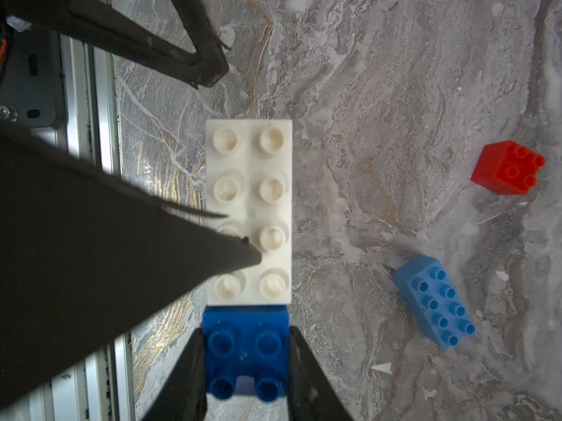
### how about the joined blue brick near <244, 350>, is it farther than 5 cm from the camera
Yes.

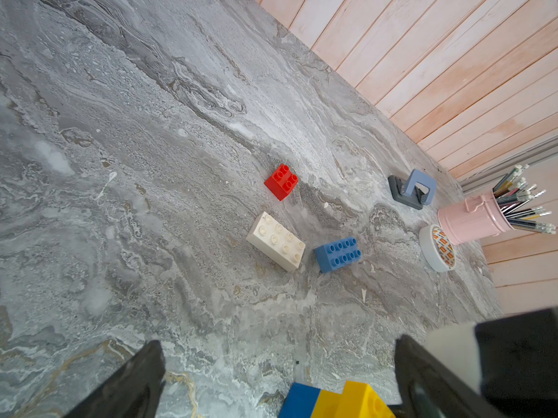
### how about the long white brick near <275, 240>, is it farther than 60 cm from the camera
No.

